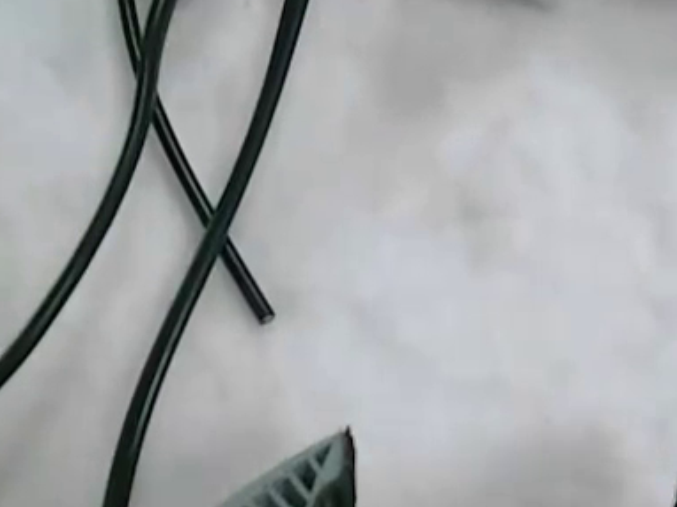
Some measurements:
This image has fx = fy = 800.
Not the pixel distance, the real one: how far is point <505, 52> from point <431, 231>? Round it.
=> Just about 3 cm.
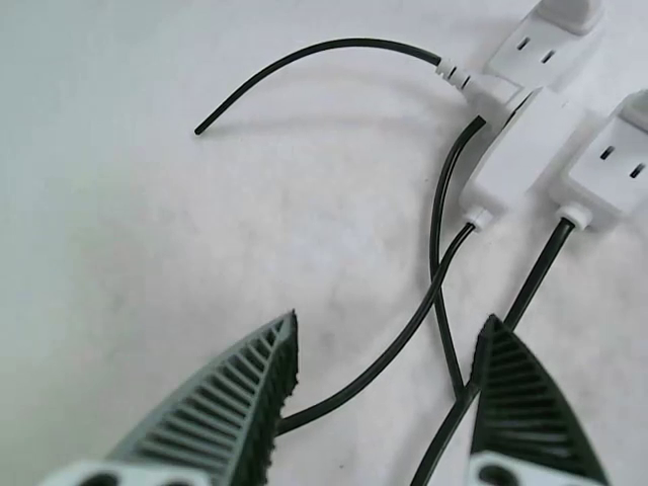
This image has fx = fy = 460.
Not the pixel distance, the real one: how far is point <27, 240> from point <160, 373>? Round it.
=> Just about 8 cm.
